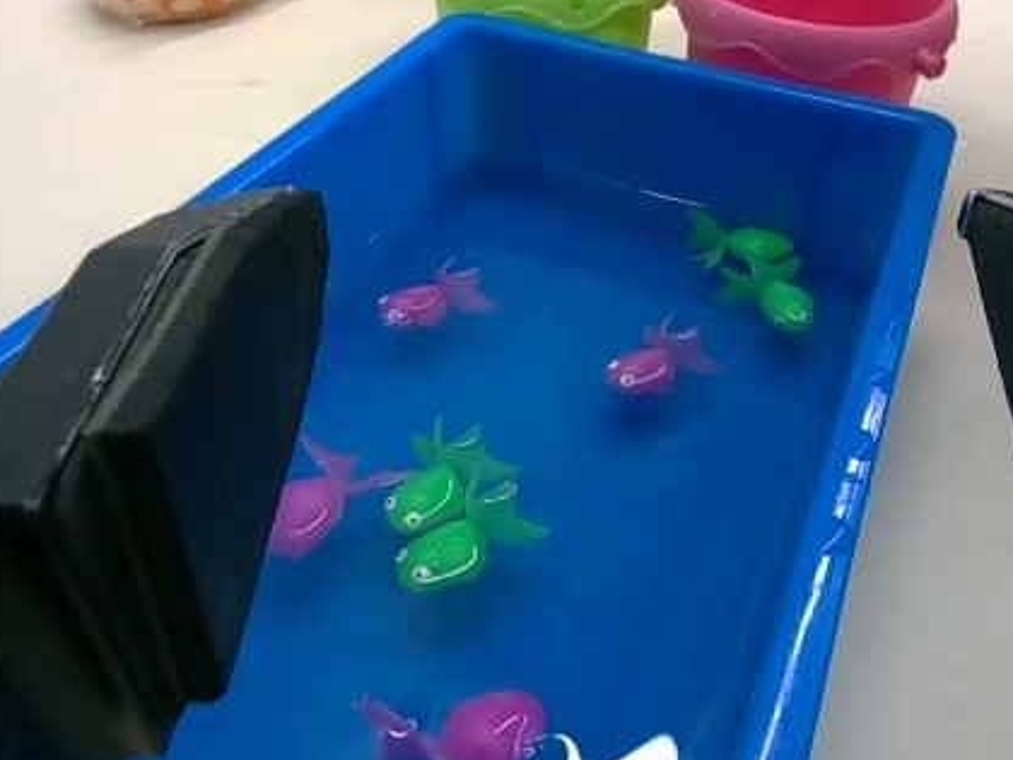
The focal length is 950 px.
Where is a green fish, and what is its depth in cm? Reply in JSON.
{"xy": [787, 302], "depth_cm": 31.8}
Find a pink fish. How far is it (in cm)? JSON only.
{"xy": [642, 375], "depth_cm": 29.9}
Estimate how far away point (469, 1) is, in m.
0.38
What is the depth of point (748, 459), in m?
0.28
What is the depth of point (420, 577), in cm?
23.3
